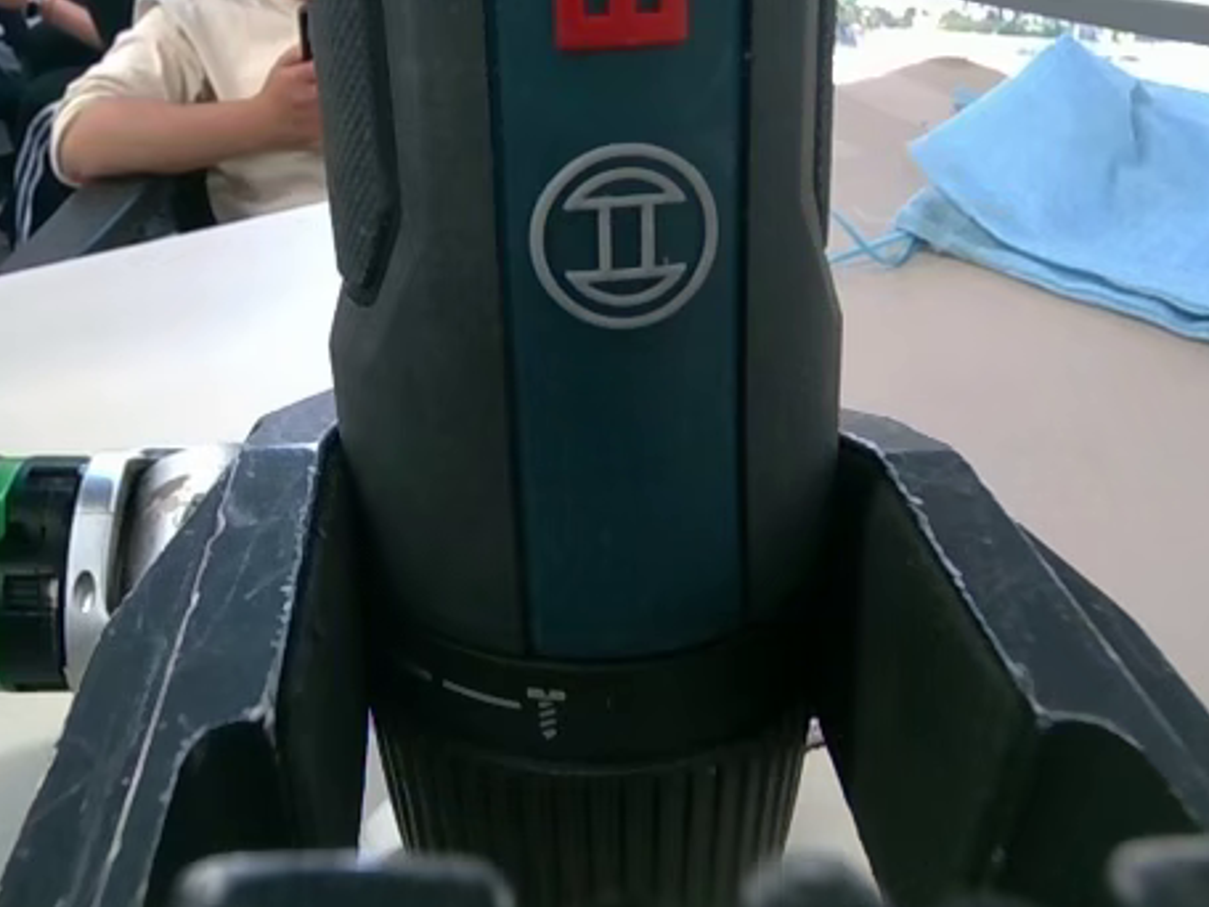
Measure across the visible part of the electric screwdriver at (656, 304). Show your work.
Actual size ≈ 3.4 cm
Edge pixels: (340, 304), (836, 304)
Size in the image = 836 - 340 = 496 px
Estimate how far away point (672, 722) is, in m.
0.074
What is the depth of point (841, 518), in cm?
7.8
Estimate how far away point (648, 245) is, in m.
0.064
